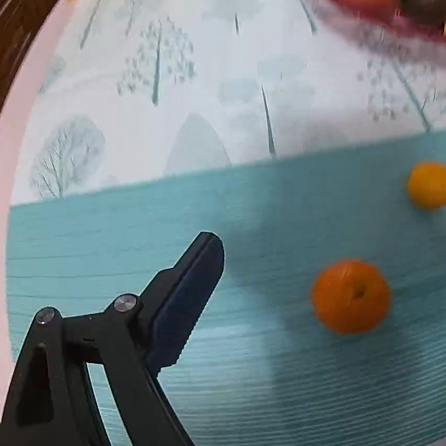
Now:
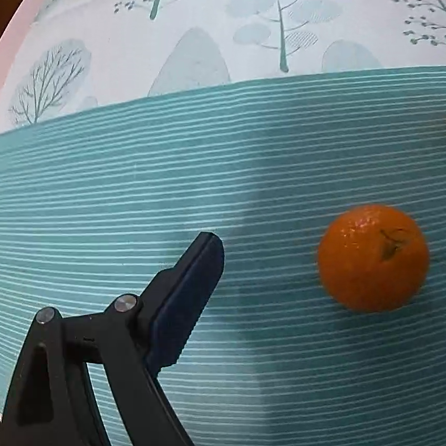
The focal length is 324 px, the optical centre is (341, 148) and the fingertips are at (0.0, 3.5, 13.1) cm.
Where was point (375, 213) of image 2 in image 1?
[349, 267]
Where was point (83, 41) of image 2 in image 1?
[93, 120]
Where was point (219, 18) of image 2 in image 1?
[213, 104]
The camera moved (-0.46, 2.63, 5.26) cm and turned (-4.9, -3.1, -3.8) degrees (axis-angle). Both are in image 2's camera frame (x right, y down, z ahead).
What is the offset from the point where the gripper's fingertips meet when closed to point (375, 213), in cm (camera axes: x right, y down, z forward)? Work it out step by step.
In image 1: (349, 267)
Lens distortion: too large to triangulate
Depth by eye ≈ 12.4 cm
Right of the camera = (x - centre x) * depth / focal length = (375 - 341) * 12.4 / 324 = 1.3 cm
Down from the camera = (y - centre y) * depth / focal length = (213 - 148) * 12.4 / 324 = 2.5 cm
From the fingertips = (right, down, depth) - fingertips = (1.3, 2.5, 12.4) - (0.0, 3.5, 13.1) = (1.3, -1.0, -0.7) cm
Between the fingers? maybe
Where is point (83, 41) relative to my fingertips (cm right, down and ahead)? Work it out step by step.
In image 1: (93, 120)
Lens distortion: too large to triangulate
Depth by eye ≈ 19.2 cm
Right of the camera ≈ -21.2 cm
Down from the camera ≈ -8.8 cm
From the fingertips = (right, down, depth) - fingertips = (-21.2, -8.8, 19.2) - (0.0, 3.5, 13.1) = (-21.2, -12.3, 6.1) cm
Between the fingers? no
